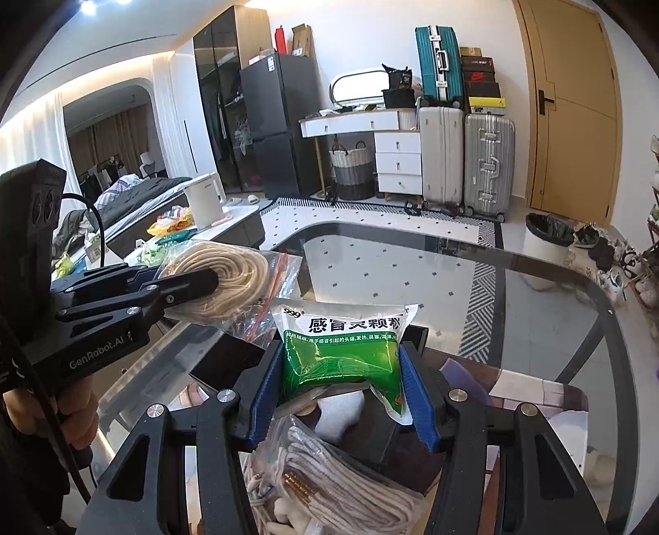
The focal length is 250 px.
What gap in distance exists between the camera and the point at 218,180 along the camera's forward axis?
3.239ft

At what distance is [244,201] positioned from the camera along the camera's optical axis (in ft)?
7.84

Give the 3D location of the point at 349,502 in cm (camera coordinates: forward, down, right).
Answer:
(10.4, 12.4, 0.4)

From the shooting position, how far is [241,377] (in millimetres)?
87

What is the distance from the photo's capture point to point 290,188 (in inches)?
85.78

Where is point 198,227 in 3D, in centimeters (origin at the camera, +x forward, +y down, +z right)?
(97.5, -25.8, -63.7)

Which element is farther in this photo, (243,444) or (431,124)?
(431,124)

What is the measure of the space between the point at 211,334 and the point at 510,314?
1.413 ft

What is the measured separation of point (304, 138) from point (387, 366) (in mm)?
2281

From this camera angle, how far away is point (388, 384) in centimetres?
10.0

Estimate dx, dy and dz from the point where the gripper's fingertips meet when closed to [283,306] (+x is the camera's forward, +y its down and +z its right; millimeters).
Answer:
(7, -25, -33)

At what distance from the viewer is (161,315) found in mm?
111

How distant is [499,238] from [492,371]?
137.2 cm

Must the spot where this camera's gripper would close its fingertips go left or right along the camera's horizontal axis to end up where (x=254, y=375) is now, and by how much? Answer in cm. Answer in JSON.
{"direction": "left", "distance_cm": 3.5}

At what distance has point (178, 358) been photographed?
29.4 cm

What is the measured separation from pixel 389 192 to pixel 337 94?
3.467ft

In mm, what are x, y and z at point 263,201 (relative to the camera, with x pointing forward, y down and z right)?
(2364, -848, -786)

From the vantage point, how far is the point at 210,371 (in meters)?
0.20

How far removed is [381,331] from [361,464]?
81 millimetres

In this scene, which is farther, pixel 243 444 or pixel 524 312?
pixel 524 312

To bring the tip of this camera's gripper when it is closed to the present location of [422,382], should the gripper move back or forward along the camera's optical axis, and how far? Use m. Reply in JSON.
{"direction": "back", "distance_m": 0.046}

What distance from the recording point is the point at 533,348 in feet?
0.80

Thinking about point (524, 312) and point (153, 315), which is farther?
point (524, 312)

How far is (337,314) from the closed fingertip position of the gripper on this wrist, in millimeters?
22

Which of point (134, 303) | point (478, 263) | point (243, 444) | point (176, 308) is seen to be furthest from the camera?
point (478, 263)

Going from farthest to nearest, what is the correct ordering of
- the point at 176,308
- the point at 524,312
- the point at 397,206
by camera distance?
the point at 397,206, the point at 524,312, the point at 176,308

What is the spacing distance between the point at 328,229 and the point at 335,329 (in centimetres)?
47.2
